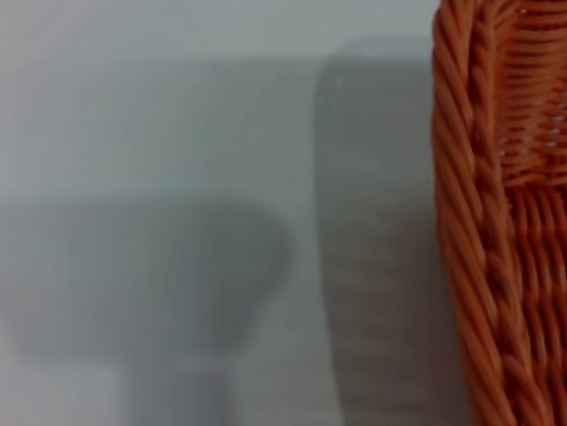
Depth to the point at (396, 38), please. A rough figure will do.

I'd estimate 37 cm.

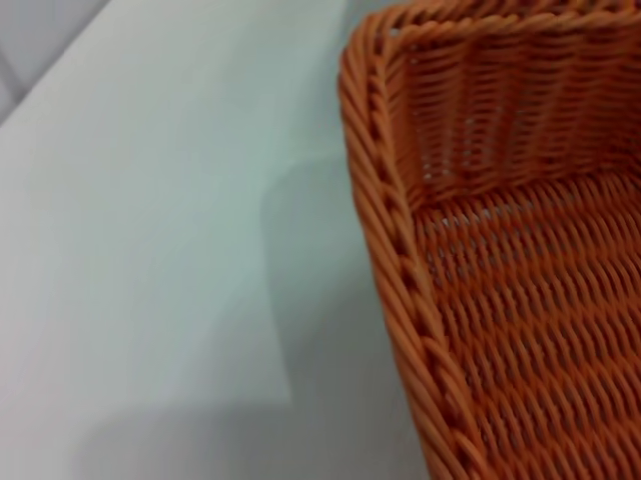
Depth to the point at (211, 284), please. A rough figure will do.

I'd estimate 36 cm.

